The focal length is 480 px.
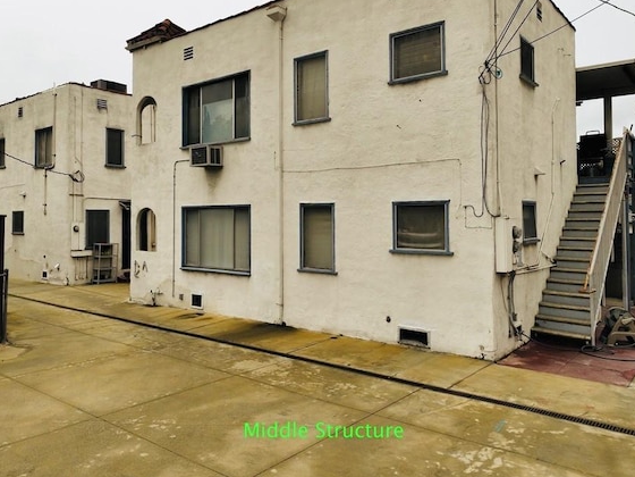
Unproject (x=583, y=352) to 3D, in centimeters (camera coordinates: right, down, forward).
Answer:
(447, 191, 813)

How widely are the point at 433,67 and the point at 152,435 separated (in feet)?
23.2

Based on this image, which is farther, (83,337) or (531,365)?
(83,337)

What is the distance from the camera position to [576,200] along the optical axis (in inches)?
458

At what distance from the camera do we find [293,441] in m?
4.95

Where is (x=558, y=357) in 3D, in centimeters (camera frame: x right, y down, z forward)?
(396, 195, 796)

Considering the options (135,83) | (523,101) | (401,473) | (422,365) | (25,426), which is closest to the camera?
(401,473)

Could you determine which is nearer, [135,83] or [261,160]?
[261,160]

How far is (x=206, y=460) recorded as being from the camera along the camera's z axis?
14.8ft

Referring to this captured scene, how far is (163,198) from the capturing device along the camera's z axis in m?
12.7

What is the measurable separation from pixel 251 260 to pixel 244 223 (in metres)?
0.91

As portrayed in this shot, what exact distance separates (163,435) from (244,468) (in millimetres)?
1167

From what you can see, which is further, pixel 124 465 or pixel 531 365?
pixel 531 365

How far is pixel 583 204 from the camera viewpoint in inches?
449

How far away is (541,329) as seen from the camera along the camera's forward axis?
8.83m

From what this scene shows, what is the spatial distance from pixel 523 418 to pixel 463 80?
526cm

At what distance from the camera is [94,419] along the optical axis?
5496 mm

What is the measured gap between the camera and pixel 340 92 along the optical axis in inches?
371

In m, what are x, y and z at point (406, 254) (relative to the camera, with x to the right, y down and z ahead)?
(1.59, 0.29, 8.61)

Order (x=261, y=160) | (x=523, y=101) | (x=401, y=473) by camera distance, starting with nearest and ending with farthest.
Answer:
(x=401, y=473) < (x=523, y=101) < (x=261, y=160)

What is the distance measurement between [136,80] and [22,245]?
10734 mm

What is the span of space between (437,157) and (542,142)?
309cm

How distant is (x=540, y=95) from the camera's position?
986 cm
